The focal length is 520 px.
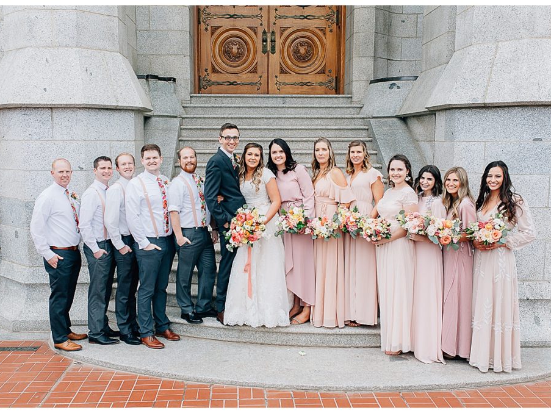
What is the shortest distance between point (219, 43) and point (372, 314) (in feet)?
21.8

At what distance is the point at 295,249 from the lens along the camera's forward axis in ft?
17.8

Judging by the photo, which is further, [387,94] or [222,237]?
[387,94]

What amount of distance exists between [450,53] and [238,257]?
4.05 m

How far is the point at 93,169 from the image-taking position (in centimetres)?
582

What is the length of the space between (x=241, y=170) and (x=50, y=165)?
7.85 ft

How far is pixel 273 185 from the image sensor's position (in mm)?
5246

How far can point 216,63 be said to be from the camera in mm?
10077

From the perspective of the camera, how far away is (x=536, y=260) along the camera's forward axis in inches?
227

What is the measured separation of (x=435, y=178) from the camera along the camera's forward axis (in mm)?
4938

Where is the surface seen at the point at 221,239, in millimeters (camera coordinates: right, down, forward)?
(-579, 351, 5527)

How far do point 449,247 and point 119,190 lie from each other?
126 inches

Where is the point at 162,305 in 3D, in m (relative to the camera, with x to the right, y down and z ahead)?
(-1.18, 1.04, 5.43)

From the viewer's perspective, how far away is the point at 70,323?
5553mm

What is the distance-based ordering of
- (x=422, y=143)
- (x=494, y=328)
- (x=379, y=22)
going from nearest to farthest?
(x=494, y=328) < (x=422, y=143) < (x=379, y=22)

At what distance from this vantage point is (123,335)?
5421 mm

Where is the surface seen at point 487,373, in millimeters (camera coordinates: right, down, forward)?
(1958, 1541, 4798)

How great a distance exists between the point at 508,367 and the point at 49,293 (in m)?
5.06

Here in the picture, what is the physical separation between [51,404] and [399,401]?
2904mm

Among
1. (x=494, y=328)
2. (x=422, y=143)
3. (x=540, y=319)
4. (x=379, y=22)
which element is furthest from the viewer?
(x=379, y=22)

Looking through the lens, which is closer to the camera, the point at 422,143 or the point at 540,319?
the point at 540,319

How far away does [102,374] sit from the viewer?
486 cm

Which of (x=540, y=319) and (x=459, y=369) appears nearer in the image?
(x=459, y=369)
